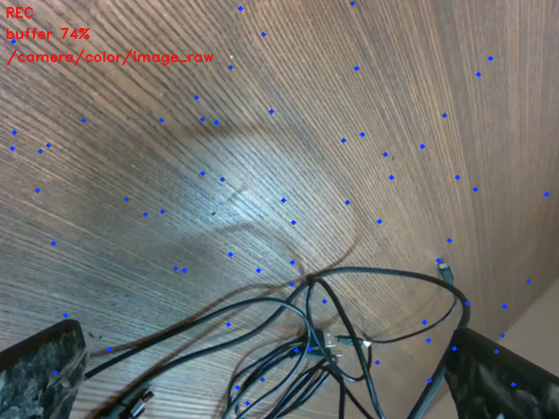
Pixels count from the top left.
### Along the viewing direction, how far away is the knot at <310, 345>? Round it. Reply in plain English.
Maybe 33 cm.

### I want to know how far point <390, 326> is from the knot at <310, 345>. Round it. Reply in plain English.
approx 13 cm

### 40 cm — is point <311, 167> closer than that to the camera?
Yes

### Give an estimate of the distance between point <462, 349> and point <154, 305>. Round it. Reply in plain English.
I get 16 cm.

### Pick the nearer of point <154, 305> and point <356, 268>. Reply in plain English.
Point <154, 305> sits closer.

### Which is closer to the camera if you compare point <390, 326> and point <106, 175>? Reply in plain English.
I'd say point <106, 175>.

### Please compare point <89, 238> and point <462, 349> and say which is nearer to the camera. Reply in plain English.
point <462, 349>

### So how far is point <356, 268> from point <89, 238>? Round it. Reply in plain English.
About 21 cm.

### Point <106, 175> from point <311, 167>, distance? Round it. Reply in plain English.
Just about 11 cm.

